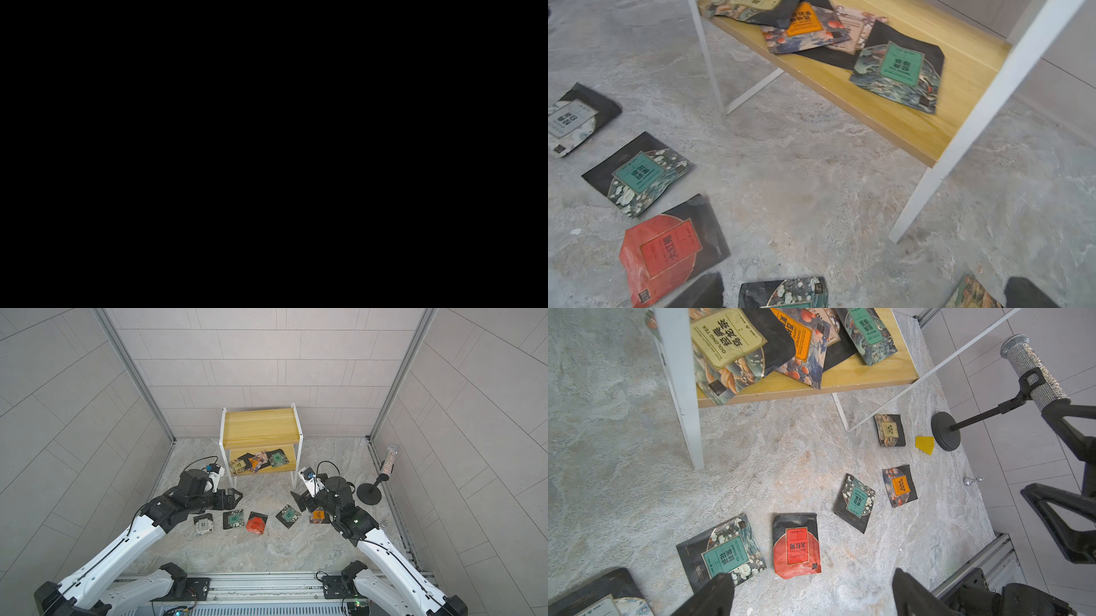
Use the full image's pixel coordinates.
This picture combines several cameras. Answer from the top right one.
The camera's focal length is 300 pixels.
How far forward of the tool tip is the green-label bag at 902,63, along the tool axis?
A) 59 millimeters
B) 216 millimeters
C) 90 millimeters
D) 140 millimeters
B
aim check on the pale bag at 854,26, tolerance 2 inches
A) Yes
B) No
A
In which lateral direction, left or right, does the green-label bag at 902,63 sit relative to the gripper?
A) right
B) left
A
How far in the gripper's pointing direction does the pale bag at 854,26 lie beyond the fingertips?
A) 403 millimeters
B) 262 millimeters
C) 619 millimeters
B
